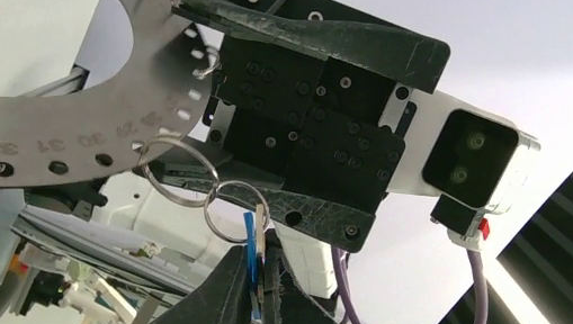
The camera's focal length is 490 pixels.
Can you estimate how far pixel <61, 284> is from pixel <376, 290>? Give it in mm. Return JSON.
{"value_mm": 1023}
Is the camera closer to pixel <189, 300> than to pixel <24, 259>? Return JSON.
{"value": true}
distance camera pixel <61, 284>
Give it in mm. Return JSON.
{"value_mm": 1501}
